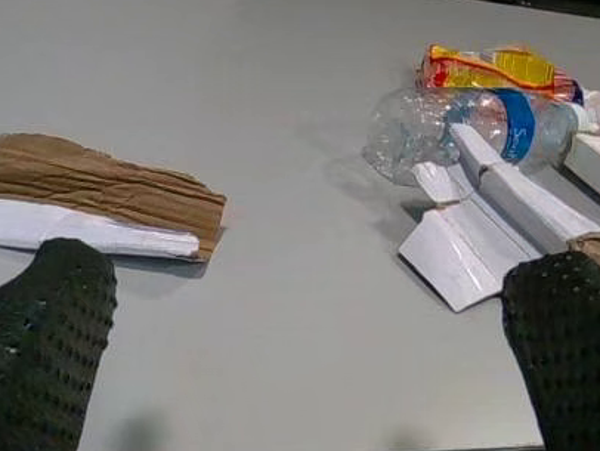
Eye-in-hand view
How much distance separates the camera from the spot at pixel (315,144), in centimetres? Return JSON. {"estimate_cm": 35.9}
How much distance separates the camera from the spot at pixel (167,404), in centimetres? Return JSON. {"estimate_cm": 18.7}
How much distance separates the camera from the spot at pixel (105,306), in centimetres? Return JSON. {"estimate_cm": 9.3}
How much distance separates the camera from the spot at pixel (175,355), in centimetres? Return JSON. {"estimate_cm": 20.4}
